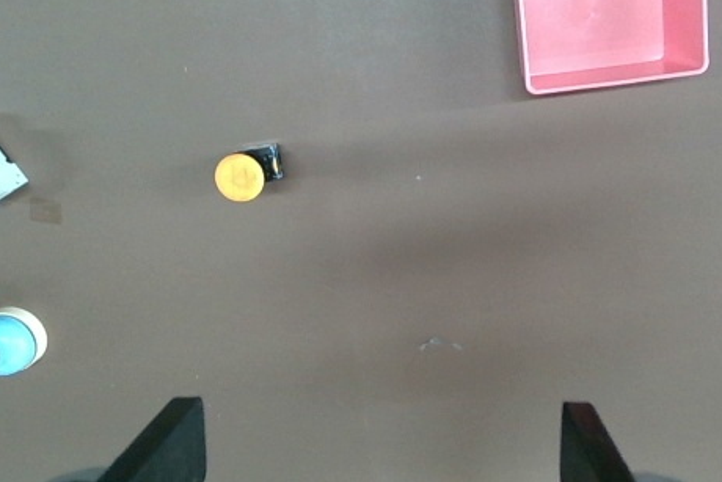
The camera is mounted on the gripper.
Prompt: Judging by the image, how wide do you think the yellow button is?
1. 4.0 cm
2. 8.2 cm
Response: 1

Prompt: What's the distance between the pink bin @ (611, 11) and the yellow button @ (239, 173)?
1. 34.6 cm
2. 19.4 cm
3. 62.0 cm
4. 10.8 cm
Response: 1

